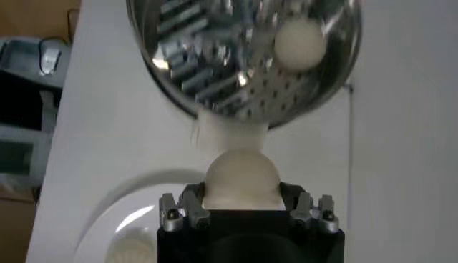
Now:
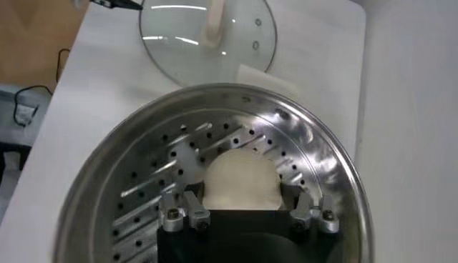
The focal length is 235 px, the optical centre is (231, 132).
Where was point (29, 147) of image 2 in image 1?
[59, 88]
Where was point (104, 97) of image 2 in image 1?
out of view
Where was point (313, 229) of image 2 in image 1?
on the gripper
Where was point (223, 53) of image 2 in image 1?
out of view
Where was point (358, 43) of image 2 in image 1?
out of view
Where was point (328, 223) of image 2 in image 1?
on the gripper
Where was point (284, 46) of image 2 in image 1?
out of view
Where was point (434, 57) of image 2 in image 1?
out of view
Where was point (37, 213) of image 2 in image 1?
[90, 78]
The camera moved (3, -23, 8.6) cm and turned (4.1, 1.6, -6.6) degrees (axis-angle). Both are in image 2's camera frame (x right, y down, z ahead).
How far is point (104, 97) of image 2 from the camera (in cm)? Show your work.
In image 1: out of view, so can't triangulate
Depth by eye ≈ 41.6 cm
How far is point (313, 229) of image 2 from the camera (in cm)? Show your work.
In image 1: it moves with the camera, so can't triangulate
Depth by eye ≈ 14.8 cm
